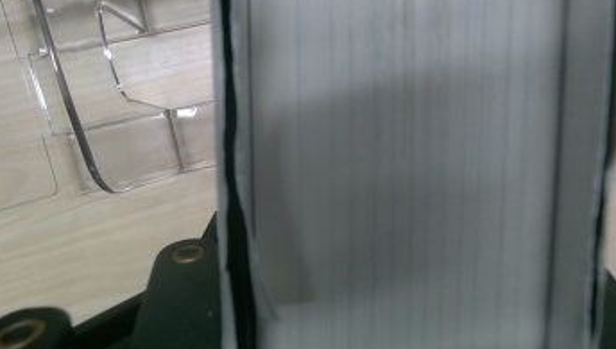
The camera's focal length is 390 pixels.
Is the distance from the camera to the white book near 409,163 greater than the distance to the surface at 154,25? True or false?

False

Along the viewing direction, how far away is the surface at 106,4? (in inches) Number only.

10.5

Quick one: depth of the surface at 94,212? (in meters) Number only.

0.283

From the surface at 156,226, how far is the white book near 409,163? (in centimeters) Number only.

26.6

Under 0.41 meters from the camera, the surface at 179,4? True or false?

True

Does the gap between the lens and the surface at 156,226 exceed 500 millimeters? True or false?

False

